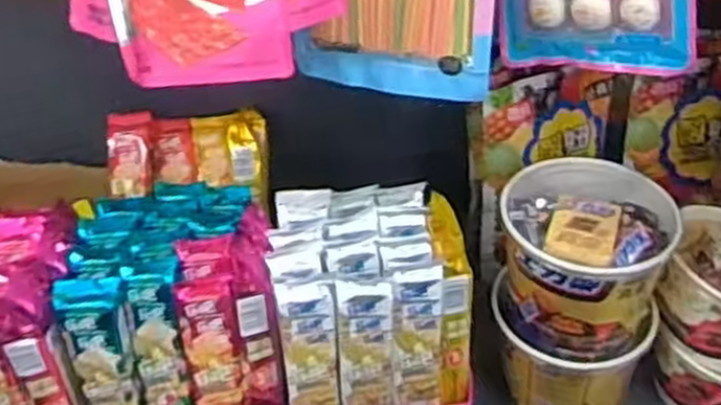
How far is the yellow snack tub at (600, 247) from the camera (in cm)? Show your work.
Endpoints: (587, 157), (587, 361)
Actual size ≈ 18.1 cm
Apparent size = 361 - 157 = 204 px
Focal length ≈ 830 px
Depth = focal length × actual size / apparent size = 830 × 18.1 / 204 = 73.6 cm
